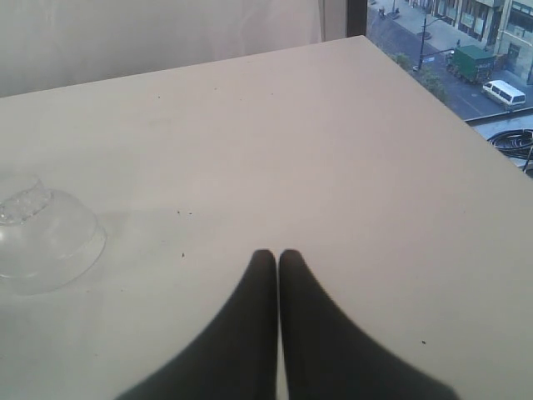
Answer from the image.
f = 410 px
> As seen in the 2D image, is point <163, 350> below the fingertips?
Yes.
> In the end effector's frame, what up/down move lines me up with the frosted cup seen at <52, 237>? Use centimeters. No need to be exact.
Go 9 centimeters down.
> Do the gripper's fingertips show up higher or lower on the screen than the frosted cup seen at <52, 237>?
The gripper's fingertips are lower in the photo.
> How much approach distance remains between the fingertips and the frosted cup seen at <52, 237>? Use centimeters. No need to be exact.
Still 21 centimeters.
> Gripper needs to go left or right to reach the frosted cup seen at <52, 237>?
Hmm, left.
